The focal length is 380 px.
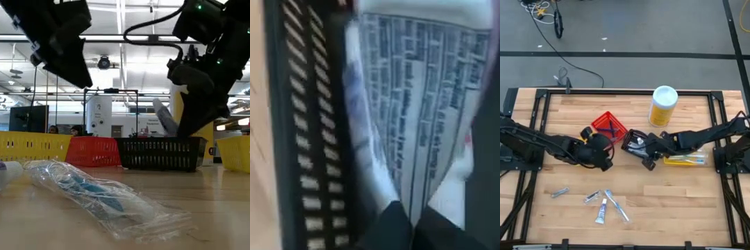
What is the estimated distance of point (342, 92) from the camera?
16.8cm

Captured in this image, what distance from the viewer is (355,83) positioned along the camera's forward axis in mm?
151

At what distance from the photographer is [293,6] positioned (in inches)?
5.74

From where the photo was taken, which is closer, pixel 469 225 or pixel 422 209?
pixel 422 209

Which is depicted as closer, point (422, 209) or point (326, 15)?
point (422, 209)

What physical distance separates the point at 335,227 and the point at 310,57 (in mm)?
66

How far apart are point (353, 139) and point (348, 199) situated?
0.94 inches

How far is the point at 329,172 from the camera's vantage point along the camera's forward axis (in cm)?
14.0

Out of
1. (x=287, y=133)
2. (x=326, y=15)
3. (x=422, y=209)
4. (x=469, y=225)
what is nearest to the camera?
(x=422, y=209)

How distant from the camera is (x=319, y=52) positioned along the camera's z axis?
0.16 m

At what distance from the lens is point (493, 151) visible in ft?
0.52

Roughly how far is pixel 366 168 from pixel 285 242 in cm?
4.3

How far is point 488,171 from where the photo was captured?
6.17 inches

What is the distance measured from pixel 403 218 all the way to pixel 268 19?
83mm

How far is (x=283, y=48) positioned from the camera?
13.0 cm

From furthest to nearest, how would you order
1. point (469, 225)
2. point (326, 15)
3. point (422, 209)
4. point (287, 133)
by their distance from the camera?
point (326, 15)
point (469, 225)
point (287, 133)
point (422, 209)

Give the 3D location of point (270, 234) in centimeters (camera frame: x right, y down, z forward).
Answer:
(-4.6, 4.8, 16.3)

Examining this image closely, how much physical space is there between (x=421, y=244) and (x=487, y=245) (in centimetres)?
7.6

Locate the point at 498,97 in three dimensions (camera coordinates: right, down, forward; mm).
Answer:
(54, -12, 165)

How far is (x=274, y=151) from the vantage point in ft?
0.39

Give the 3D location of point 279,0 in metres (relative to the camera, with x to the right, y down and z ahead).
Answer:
(-0.033, -0.044, 0.136)
